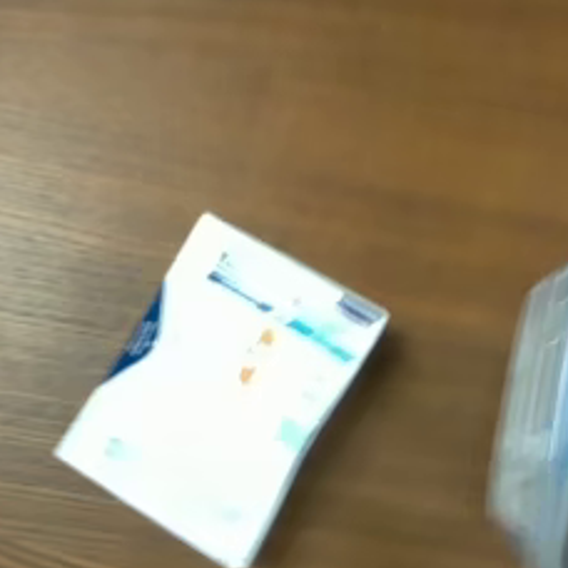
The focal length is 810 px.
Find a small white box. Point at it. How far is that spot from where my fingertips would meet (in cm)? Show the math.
Where the fingertips would meet: at (217, 520), depth ≈ 9.5 cm
Small white box: at (198, 427), depth ≈ 29.5 cm
Ahead = object depth - fingertip depth = 29.5 - 9.5 = 20.0 cm
Right of the fingertips ≈ -0.9 cm
Down from the fingertips ≈ 3.6 cm
Straight-line distance = sqrt(ahead^2 + right^2 + down^2) = sqrt(20.0^2 + (-0.9)^2 + 3.6^2) = 20.3 cm
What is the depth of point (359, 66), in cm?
36.9
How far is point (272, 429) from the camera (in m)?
0.293
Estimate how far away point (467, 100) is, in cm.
36.2
